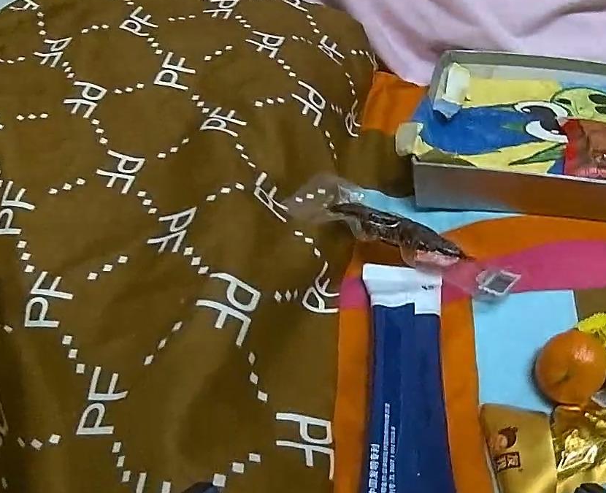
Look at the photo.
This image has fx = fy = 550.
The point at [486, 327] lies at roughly 27.5cm from the camera.
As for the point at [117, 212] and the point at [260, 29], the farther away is the point at [260, 29].
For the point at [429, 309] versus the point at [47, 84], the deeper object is the point at [47, 84].
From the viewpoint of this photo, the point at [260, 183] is 32.7cm away.
